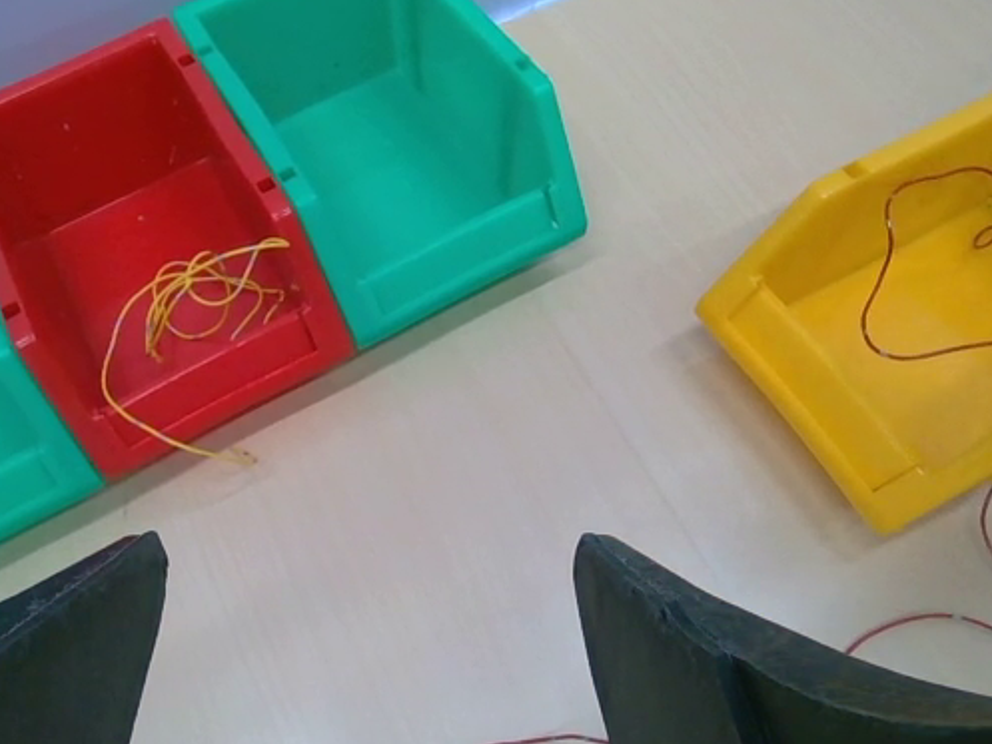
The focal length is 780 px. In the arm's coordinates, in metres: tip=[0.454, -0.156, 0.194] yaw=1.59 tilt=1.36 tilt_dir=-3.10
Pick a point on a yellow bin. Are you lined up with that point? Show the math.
Yellow bin: pixel (847, 403)
Where the gripper would land if lowered vertically: (434, 705)
Error right in the picture ≈ 0.162 m
Error up in the picture ≈ 0.100 m
Picture right, in the arm's axes = (cos(yaw), sin(yaw)) = (cos(1.59), sin(1.59)) = (-0.019, 1.000)
Picture up, in the arm's axes = (-sin(yaw), cos(yaw)) = (-1.000, -0.019)
Move = error right × picture right + error up × picture up = 0.162 × (-0.019, 1.000) + 0.100 × (-1.000, -0.019) = (-0.103, 0.160) m
Target = tip + move = (0.454, -0.156) + (-0.103, 0.160) = (0.351, 0.004) m
Distance to move = √((-0.103)² + 0.160²) = 0.190 m
Lined up (within 0.02 m)? 0.190 ≥ 0.02, so no
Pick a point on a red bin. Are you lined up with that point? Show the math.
Red bin: pixel (106, 168)
Where the gripper would land if lowered vertically: (434, 705)
Error right in the picture ≈ -0.160 m
Error up in the picture ≈ 0.264 m
Picture right, in the arm's axes = (cos(yaw), sin(yaw)) = (cos(1.59), sin(1.59)) = (-0.019, 1.000)
Picture up, in the arm's axes = (-sin(yaw), cos(yaw)) = (-1.000, -0.019)
Move = error right × picture right + error up × picture up = -0.160 × (-0.019, 1.000) + 0.264 × (-1.000, -0.019) = (-0.261, -0.165) m
Target = tip + move = (0.454, -0.156) + (-0.261, -0.165) = (0.193, -0.321) m
Distance to move = √((-0.261)² + (-0.165)²) = 0.309 m
Lined up (within 0.02 m)? 0.309 ≥ 0.02, so no
